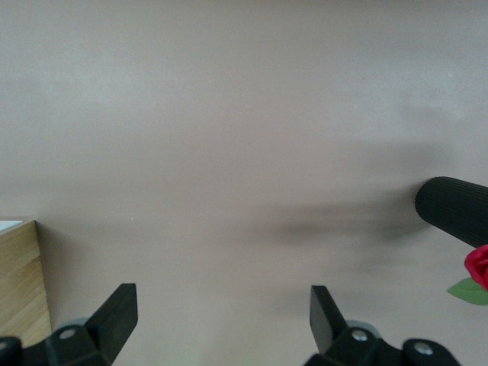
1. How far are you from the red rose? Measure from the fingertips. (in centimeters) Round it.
22
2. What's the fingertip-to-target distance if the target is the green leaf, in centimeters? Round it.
41
